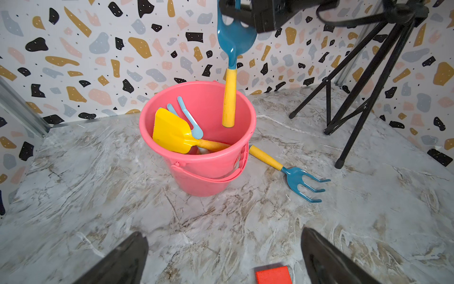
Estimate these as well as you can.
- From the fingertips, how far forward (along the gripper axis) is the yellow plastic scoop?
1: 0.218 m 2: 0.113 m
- 1
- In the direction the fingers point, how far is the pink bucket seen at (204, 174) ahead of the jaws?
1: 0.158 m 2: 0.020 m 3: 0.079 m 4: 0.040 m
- 1
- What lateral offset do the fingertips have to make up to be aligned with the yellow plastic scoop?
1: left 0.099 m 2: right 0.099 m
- 1
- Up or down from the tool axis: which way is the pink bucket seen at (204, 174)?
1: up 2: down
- 2
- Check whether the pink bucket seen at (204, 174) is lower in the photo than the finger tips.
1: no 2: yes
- 1
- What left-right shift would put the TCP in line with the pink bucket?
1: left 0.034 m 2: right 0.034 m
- 1
